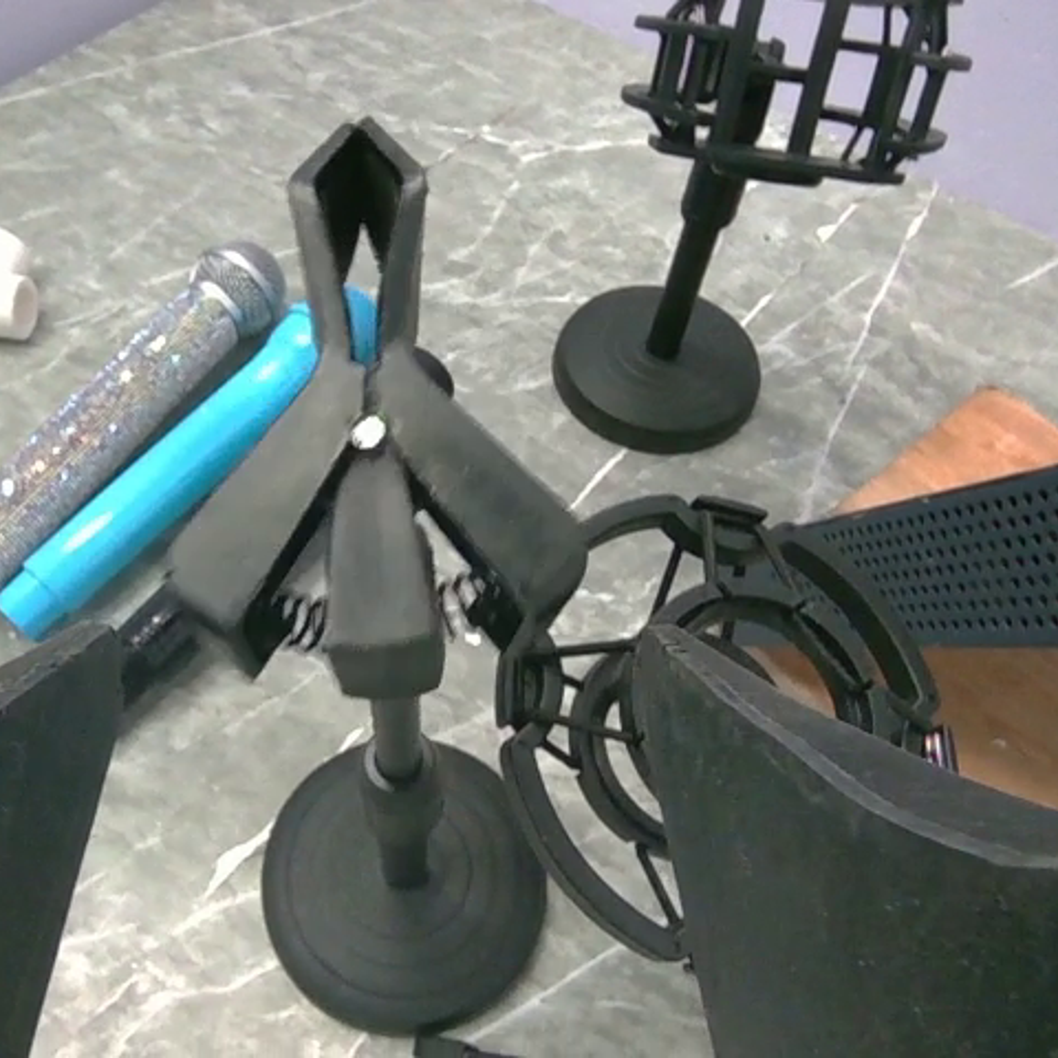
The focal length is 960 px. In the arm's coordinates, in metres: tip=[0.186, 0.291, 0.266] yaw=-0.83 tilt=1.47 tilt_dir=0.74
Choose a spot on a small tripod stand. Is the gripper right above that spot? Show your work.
Small tripod stand: at (404, 876)
Going straight down, the gripper lands at: (408, 950)
Gap right in the picture ~ -0.001 m
Gap up in the picture ~ 0.023 m
Picture right, in the arm's axes = (cos(yaw), sin(yaw)) = (cos(-0.83), sin(-0.83)) = (0.675, -0.738)
Picture up, in the arm's axes = (-sin(yaw), cos(yaw)) = (0.738, 0.675)
Move = gap right * picture right + gap up * picture up = -0.001 * (0.675, -0.738) + 0.023 * (0.738, 0.675) = (0.016, 0.016) m
Target = tip + move = (0.186, 0.291) + (0.016, 0.016) = (0.202, 0.307) m
Distance to move = sqrt(0.016**2 + 0.016**2) = 0.023 m
Lined up (within 0.02 m)? 0.023 >= 0.02, so no
